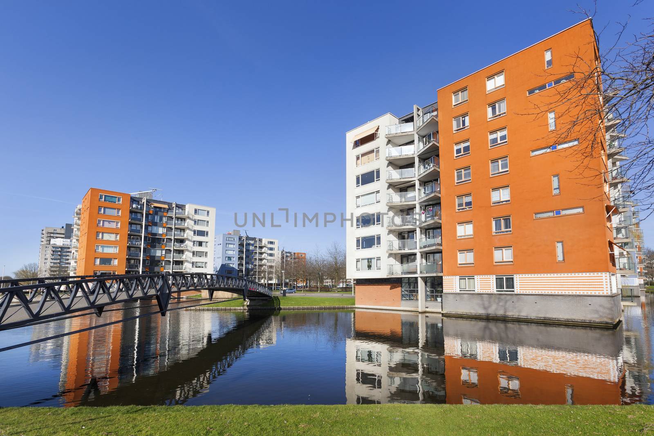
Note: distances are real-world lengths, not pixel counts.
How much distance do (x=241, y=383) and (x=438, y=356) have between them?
996 cm

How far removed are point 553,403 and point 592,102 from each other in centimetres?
918

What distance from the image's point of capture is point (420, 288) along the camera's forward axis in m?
41.3

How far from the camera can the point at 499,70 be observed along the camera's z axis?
3506 cm

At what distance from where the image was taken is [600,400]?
37.1ft

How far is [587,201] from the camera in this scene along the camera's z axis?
90.0ft

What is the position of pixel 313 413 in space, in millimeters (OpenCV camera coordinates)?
(-337, 4803, 8930)

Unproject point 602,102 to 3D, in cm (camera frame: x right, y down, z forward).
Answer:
(482, -202, 636)

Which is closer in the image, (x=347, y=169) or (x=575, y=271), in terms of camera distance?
(x=575, y=271)

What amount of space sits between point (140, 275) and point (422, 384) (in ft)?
54.3

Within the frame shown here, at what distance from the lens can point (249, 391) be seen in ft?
45.2

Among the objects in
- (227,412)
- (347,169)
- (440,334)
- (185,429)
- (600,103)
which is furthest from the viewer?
(347,169)

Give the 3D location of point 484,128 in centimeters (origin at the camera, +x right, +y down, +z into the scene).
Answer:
(1544, -877, 3559)

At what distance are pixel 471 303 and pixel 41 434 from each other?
33.7 m

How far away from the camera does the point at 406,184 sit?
44.4 m

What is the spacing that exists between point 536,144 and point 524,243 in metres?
8.60

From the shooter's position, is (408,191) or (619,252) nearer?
(619,252)

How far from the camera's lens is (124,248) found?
230ft

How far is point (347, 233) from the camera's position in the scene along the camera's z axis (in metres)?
48.9

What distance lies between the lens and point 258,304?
49688mm

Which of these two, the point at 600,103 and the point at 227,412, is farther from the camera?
the point at 227,412

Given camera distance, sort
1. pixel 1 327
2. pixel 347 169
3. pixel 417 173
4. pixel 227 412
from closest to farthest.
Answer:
pixel 227 412 → pixel 1 327 → pixel 417 173 → pixel 347 169

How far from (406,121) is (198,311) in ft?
122
